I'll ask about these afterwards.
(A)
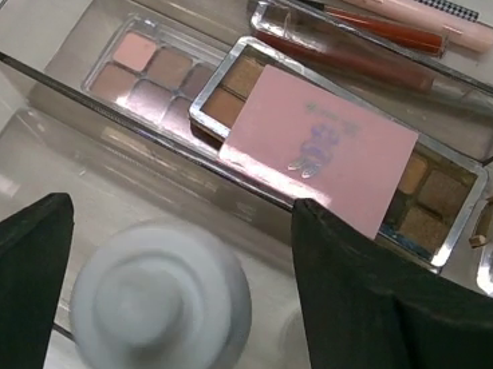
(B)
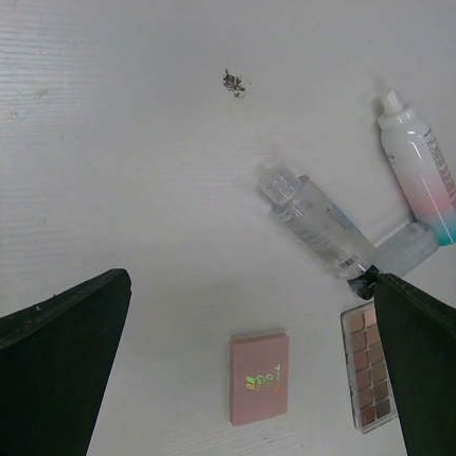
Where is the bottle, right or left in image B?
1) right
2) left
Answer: 1
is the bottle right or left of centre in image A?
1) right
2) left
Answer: 2
